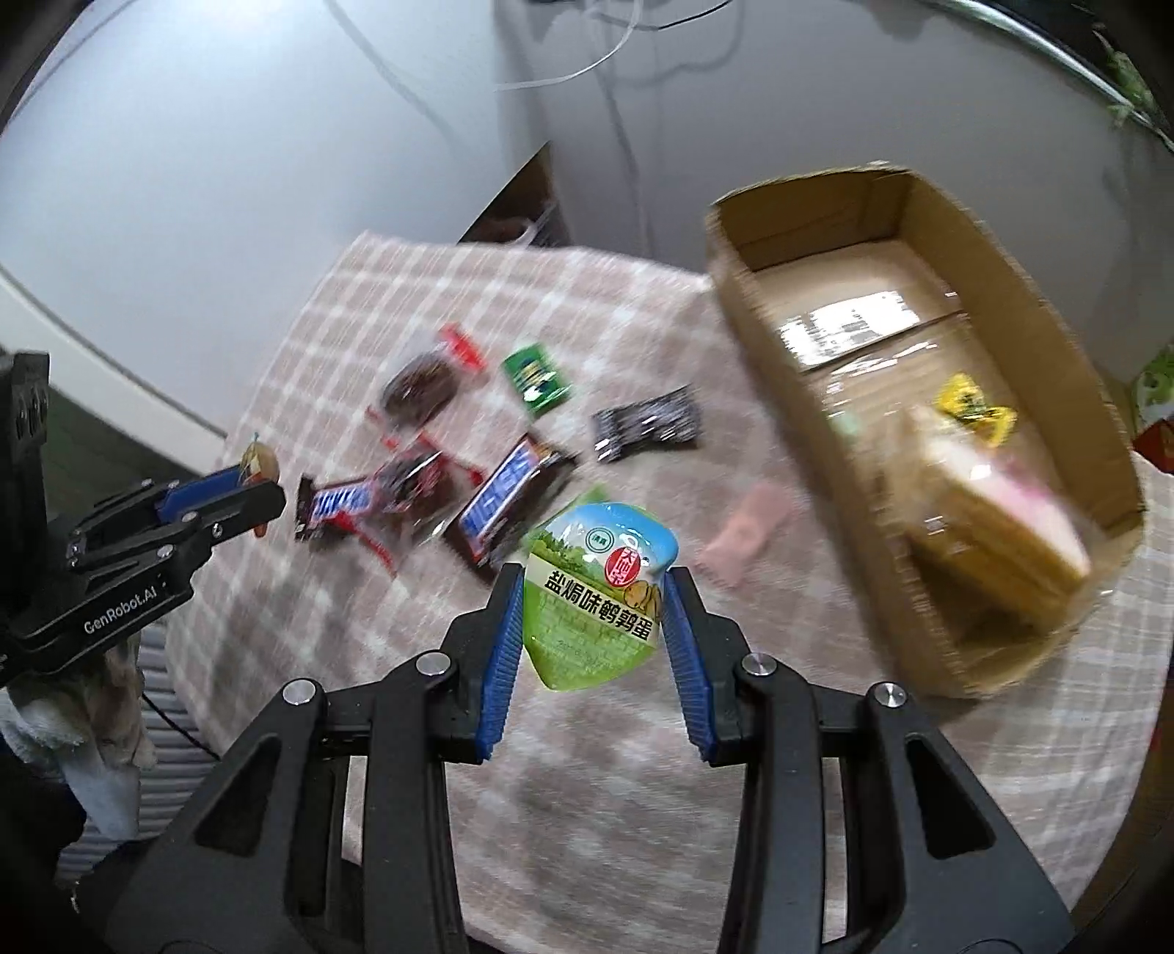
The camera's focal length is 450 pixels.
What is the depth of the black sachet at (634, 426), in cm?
22.5
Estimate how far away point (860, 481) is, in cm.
13.6
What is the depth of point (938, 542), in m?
0.12
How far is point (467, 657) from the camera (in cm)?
7.8
